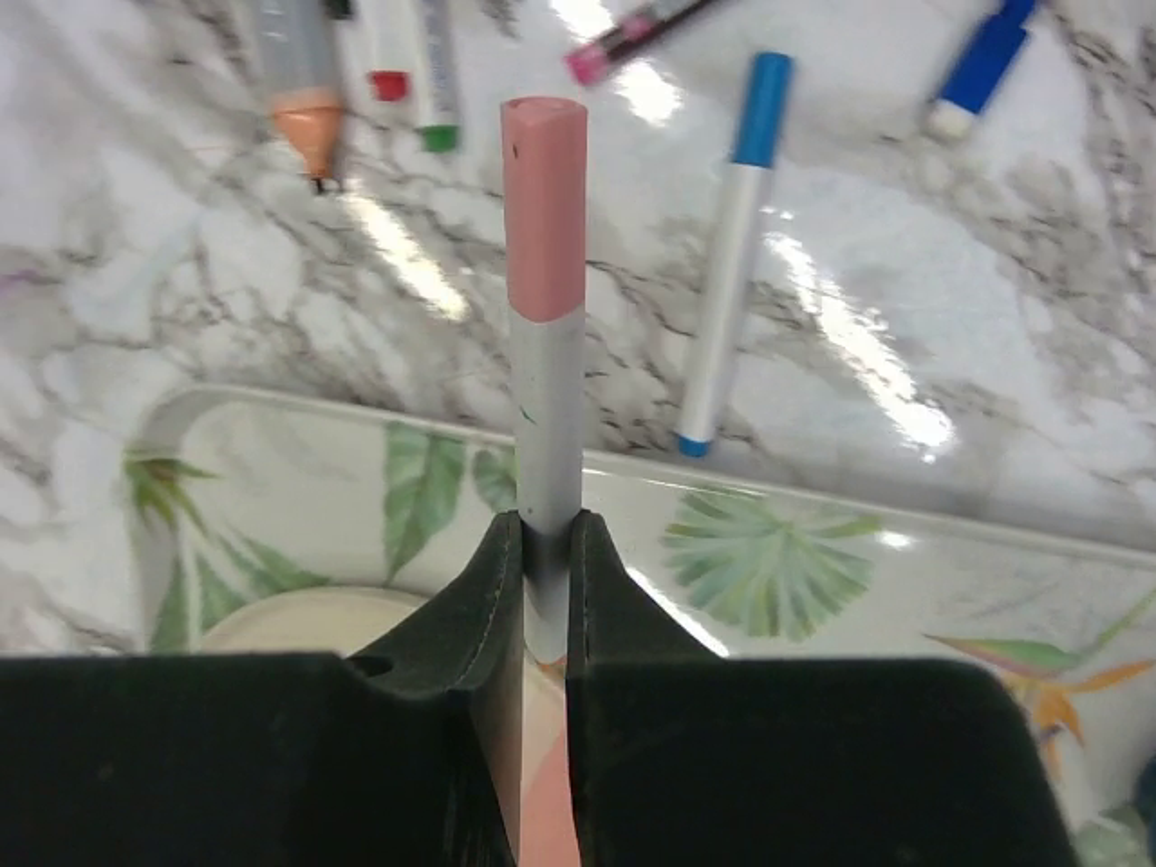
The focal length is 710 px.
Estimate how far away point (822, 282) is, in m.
0.222
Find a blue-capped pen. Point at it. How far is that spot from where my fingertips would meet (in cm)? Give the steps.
Where the fingertips would meet: at (553, 531), depth: about 14.9 cm
Blue-capped pen: at (732, 253), depth: about 22.0 cm
Forward = object depth - fingertip depth = 22.0 - 14.9 = 7.1 cm
Right of the fingertips: about 5.3 cm
Down from the fingertips: about -7.7 cm
Total distance = sqrt(forward^2 + right^2 + down^2) = sqrt(7.1^2 + 5.3^2 + (-7.7)^2) = 11.7 cm
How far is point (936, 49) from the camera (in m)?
0.198
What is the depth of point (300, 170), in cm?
23.8
